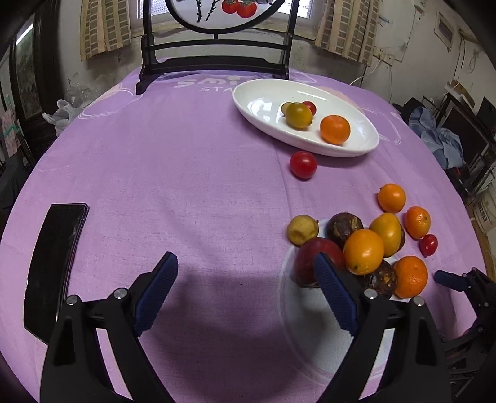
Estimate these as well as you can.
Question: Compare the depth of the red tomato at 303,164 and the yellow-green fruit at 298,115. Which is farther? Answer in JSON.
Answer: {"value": "yellow-green fruit"}

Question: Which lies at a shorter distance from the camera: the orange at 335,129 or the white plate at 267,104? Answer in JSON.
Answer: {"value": "orange"}

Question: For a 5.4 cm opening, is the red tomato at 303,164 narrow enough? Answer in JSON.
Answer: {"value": true}

